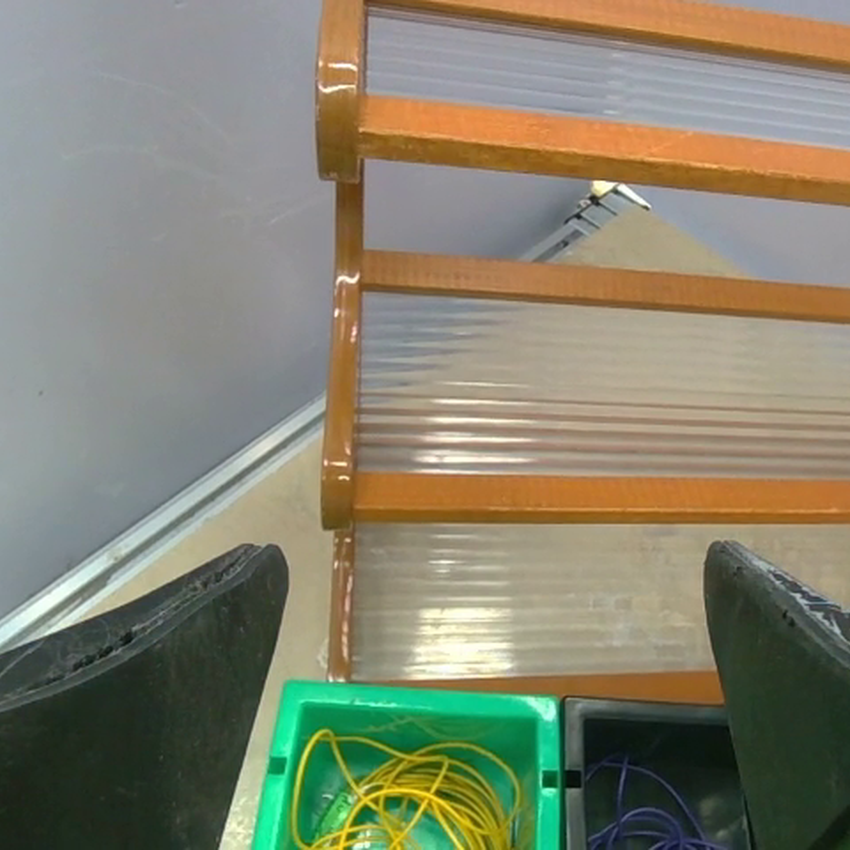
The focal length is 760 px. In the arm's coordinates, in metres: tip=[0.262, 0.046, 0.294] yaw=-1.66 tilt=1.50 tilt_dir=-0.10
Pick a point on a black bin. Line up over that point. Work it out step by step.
Black bin: at (663, 739)
Where the gripper would land: (403, 836)
Gap right in the image ≈ 0.114 m
Gap up in the image ≈ 0.034 m
Image right, in the arm's axes = (cos(yaw), sin(yaw)) = (cos(-1.66), sin(-1.66)) = (-0.089, -0.996)
Image up, in the arm's axes = (-sin(yaw), cos(yaw)) = (0.996, -0.089)
Move = gap right × image right + gap up × image up = 0.114 × (-0.089, -0.996) + 0.034 × (0.996, -0.089) = (0.024, -0.117) m
New position = tip + move = (0.262, 0.046) + (0.024, -0.117) = (0.286, -0.071) m
Distance to move = √(0.024² + (-0.117)²) = 0.119 m
Lined up to begin with (within 0.02 m)? 0.119 ≥ 0.02, so no
